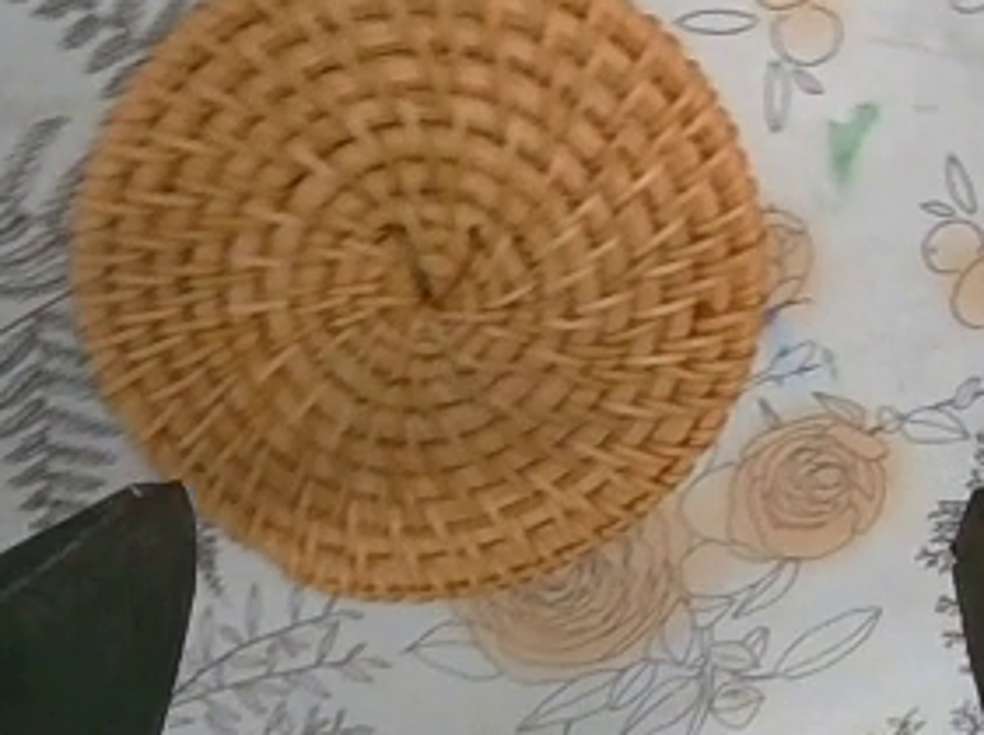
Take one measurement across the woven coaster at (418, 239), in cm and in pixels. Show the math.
Real span ≈ 9.7 cm
Opposite edges: (184, 21), (660, 497)
Apparent span = √((660 - 184)² + (497 - 21)²) = 673 px
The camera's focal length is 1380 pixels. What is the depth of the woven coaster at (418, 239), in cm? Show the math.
Depth = focal length × real span / apparent span = 1380 × 9.7 / 673 = 19.9 cm
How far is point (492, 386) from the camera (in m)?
0.20
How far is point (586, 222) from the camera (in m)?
0.20
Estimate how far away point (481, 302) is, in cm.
19.8
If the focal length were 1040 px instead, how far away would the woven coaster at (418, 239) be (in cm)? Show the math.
Depth = focal length × real span / apparent span = 1040 × 9.7 / 673 = 15.0 cm
